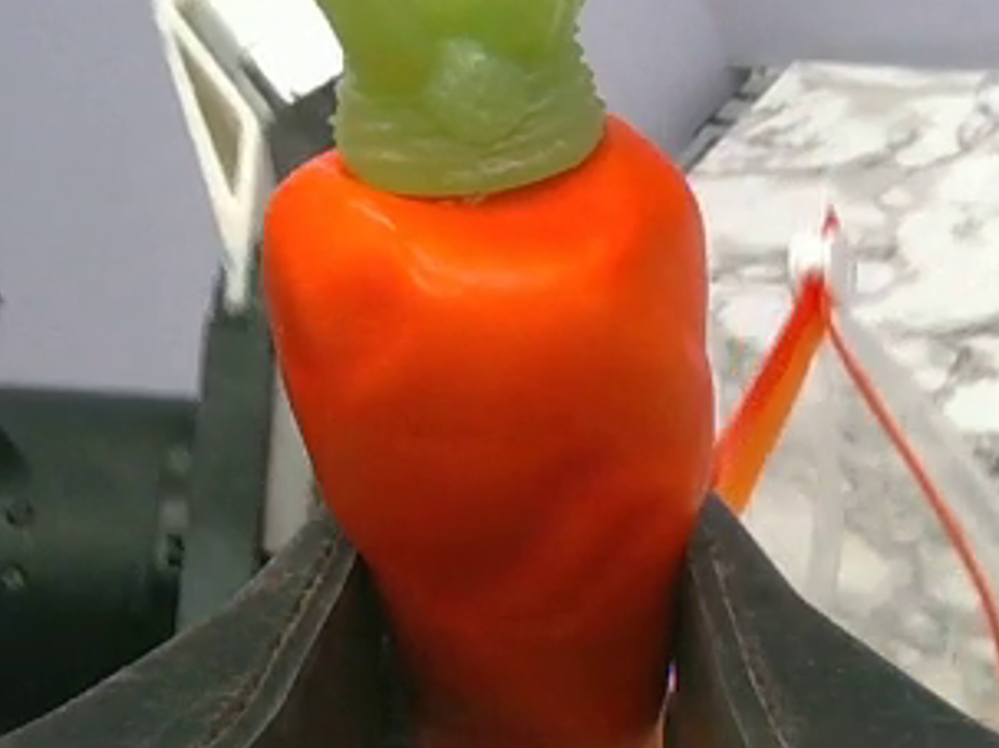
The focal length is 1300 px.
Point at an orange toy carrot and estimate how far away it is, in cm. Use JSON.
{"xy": [489, 265], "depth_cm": 9.8}
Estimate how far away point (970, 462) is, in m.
0.548
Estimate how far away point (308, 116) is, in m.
0.208
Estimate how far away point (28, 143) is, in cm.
55.9
